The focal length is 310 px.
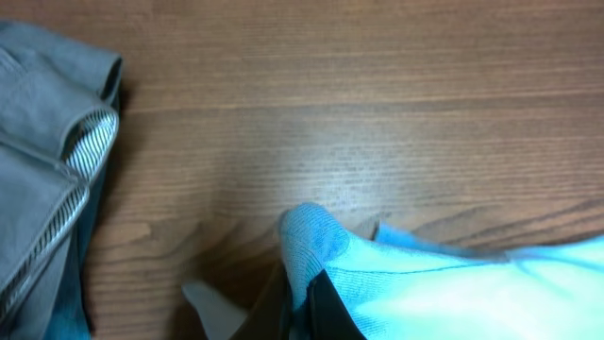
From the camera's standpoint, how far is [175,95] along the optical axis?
9.70 inches

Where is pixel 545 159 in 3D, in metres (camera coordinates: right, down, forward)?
(0.209, -0.010, 0.261)

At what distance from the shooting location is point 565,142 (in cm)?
26.4

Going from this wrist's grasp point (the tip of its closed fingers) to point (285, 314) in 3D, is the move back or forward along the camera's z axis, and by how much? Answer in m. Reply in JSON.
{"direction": "back", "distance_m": 0.029}

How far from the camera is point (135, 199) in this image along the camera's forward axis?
0.232 metres

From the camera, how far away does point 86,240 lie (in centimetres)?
21.6

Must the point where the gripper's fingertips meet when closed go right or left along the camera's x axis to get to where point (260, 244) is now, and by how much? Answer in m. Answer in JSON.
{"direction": "left", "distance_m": 0.032}

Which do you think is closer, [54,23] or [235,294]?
[235,294]

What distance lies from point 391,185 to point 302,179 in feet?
0.236

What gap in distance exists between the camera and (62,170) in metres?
0.147

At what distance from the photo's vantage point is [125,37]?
251 mm

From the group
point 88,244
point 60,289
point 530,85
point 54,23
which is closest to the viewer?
point 60,289

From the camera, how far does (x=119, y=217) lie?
0.753 feet

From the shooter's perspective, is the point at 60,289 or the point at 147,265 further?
the point at 147,265

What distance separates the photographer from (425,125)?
0.257 metres

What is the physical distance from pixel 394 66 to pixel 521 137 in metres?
0.125

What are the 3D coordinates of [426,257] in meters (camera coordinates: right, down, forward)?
(0.088, 0.062, 0.218)

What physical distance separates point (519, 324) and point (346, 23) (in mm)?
276

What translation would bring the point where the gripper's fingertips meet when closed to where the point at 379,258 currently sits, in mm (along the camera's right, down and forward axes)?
(54, 27, 116)

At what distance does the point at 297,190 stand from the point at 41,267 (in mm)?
160

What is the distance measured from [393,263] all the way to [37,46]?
0.255 m

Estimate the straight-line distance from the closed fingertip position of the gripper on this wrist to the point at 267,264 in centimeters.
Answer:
14.4

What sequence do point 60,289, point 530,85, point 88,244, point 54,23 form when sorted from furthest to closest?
point 530,85, point 54,23, point 88,244, point 60,289

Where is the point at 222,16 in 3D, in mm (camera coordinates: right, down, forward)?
(-69, -131, 259)

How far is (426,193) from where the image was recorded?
0.249 metres

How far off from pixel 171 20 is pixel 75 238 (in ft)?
0.603
